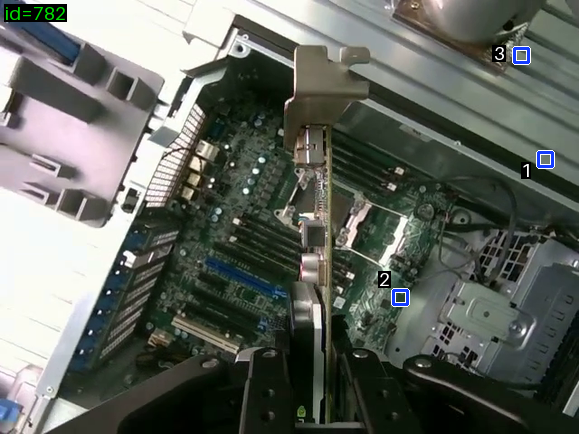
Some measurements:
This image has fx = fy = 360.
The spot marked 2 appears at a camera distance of 0.440 metres.
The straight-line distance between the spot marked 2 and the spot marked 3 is 0.351 metres.
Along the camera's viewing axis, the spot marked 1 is 0.460 metres out.
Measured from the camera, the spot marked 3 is 0.458 metres away.
